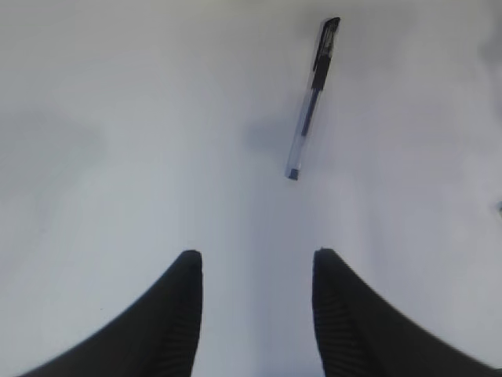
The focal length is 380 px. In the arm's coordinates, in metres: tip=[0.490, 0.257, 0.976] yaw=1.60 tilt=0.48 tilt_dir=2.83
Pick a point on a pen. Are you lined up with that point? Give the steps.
Pen: at (325, 50)
Spot straight below the gripper: (211, 234)
Gap right in the picture ≈ 0.096 m
Gap up in the picture ≈ 0.161 m
Picture right, in the arm's axes = (cos(yaw), sin(yaw)) = (cos(1.60), sin(1.60)) = (-0.029, 1.000)
Picture up, in the arm's axes = (-sin(yaw), cos(yaw)) = (-1.000, -0.029)
Move = gap right × picture right + gap up × picture up = 0.096 × (-0.029, 1.000) + 0.161 × (-1.000, -0.029) = (-0.164, 0.091) m
Goal = tip + move = (0.490, 0.257) + (-0.164, 0.091) = (0.326, 0.348) m
Length of the move = √((-0.164)² + 0.091²) = 0.188 m
Lined up (within 0.02 m)? 0.188 ≥ 0.02, so no
